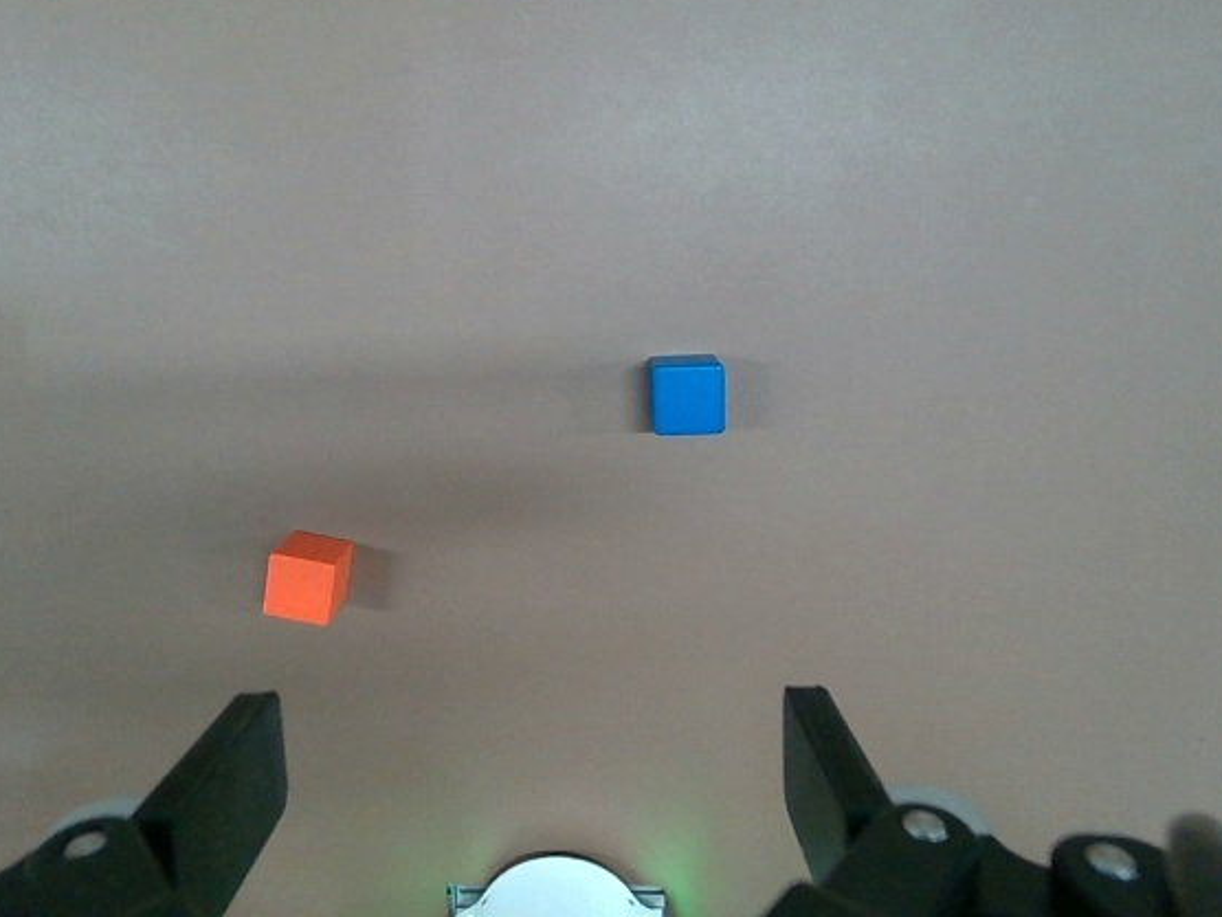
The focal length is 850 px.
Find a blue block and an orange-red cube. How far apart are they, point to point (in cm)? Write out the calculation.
Blue block: at (689, 383), depth ≈ 59.0 cm
Orange-red cube: at (308, 570), depth ≈ 62.4 cm
Difference in the image plane ≈ 30.7 cm
Depth difference = 62.4 − 59.0 = 3.4 cm
Total distance = √(difference in the image plane² + depth difference²) = √(30.7² + 3.4²) = 30.9 cm
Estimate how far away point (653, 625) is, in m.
0.68
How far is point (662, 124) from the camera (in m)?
0.60
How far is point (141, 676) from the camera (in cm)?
69.8
